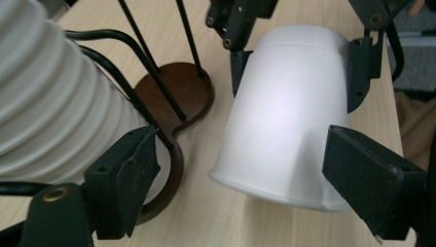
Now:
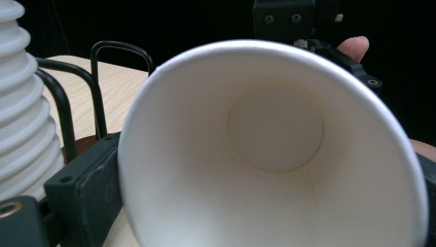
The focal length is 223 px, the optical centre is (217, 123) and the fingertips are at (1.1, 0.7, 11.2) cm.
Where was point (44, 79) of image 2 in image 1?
[90, 55]
